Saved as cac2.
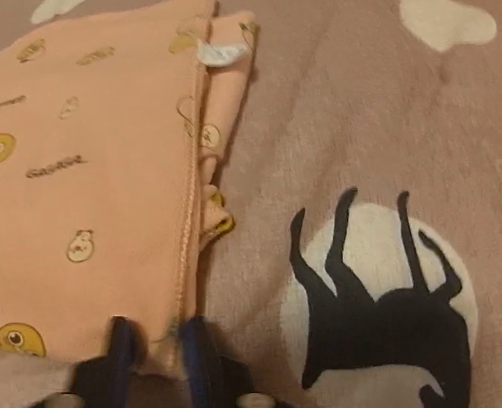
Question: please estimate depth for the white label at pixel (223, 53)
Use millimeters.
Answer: about 180 millimetres

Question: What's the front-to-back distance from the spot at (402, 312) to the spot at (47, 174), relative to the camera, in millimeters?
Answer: about 43 millimetres

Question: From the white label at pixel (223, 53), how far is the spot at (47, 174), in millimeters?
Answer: about 100 millimetres

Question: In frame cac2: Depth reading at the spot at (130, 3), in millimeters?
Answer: about 274 millimetres

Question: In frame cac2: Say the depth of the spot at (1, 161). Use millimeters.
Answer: about 166 millimetres

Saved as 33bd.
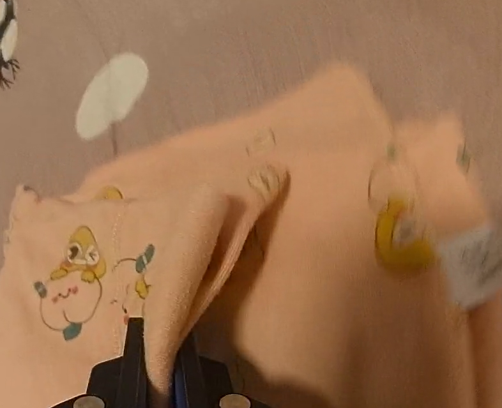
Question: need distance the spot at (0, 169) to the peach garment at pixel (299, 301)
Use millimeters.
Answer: about 291 millimetres

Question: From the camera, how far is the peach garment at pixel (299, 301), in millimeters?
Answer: about 114 millimetres

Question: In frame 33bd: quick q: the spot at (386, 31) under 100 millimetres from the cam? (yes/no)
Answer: no

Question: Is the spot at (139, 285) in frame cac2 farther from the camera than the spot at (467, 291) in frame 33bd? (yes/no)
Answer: yes

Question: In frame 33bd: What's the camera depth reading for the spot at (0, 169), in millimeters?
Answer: about 286 millimetres

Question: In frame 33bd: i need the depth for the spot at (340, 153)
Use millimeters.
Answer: about 139 millimetres

